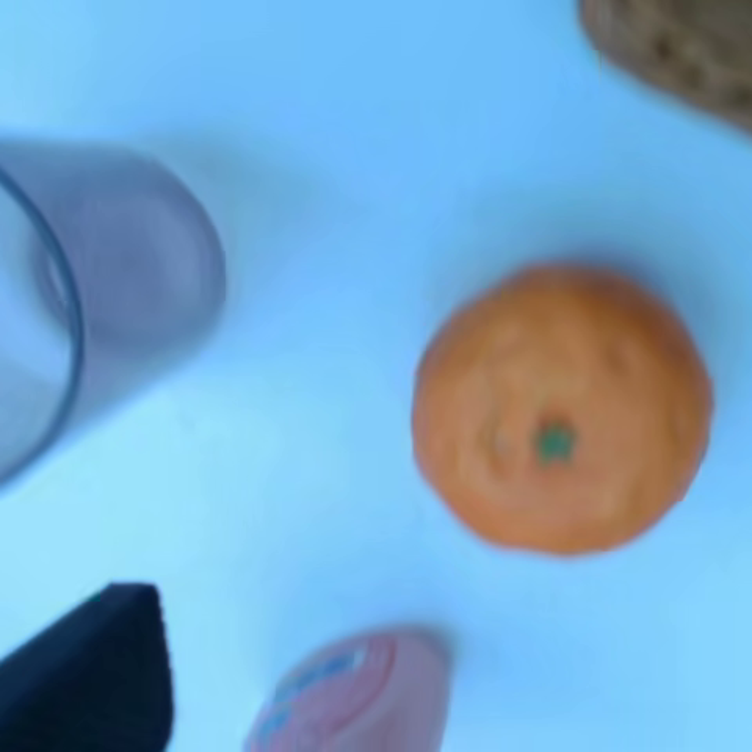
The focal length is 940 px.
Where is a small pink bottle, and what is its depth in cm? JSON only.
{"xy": [353, 690], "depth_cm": 24.9}
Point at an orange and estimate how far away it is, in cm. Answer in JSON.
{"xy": [563, 408], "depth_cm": 20.3}
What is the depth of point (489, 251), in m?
0.264
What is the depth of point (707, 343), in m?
0.269
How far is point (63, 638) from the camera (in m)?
0.101
